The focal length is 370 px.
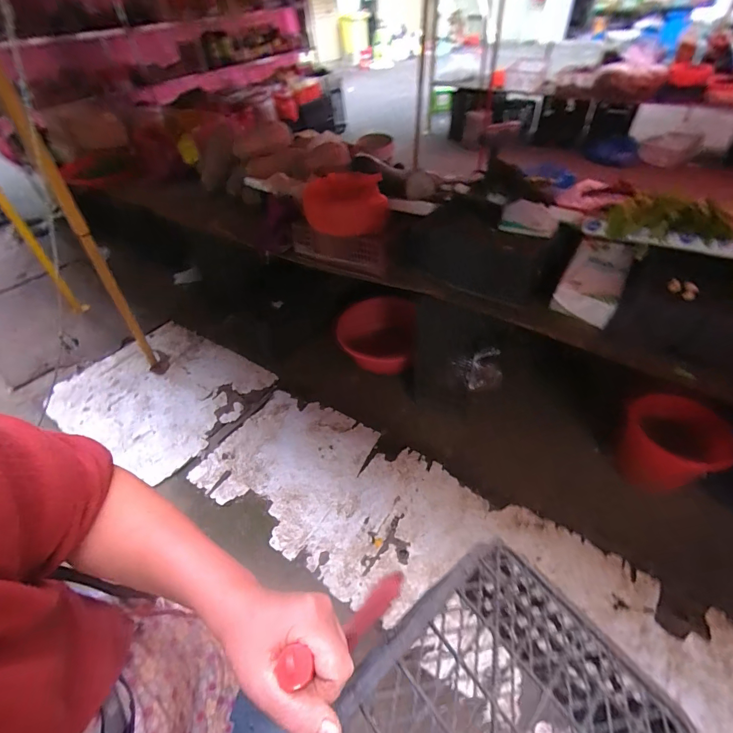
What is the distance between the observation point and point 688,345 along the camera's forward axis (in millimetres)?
937

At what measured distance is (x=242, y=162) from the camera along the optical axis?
1.928m

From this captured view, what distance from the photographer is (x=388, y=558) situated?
120.2 centimetres

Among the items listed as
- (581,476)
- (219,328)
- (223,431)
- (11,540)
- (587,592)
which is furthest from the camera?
(219,328)

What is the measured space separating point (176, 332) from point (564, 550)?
212.8 centimetres

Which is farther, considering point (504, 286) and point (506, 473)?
point (506, 473)

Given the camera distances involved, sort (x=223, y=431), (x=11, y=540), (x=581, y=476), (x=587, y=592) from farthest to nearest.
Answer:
(x=223, y=431) → (x=581, y=476) → (x=587, y=592) → (x=11, y=540)

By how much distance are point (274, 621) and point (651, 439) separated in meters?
1.395

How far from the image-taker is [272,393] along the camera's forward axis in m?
1.736

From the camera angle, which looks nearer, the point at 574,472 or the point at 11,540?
the point at 11,540

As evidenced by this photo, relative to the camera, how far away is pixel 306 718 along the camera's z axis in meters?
0.230

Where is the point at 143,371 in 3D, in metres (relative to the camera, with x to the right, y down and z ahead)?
(-1.174, 0.028, 1.936)

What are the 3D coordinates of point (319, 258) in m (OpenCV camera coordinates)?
(-0.182, -0.419, 1.422)

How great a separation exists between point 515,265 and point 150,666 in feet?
3.763

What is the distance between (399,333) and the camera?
6.249ft

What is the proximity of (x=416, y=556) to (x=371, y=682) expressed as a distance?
31.87 inches

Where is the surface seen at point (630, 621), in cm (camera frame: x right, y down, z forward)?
(74.8, 72.3, 104.2)

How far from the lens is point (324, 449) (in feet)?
4.923

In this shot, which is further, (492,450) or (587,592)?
(492,450)

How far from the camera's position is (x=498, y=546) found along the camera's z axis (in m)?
0.584

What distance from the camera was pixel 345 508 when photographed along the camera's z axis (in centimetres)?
132.7

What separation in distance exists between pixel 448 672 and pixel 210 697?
0.359m

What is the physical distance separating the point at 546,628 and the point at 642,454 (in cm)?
98.7
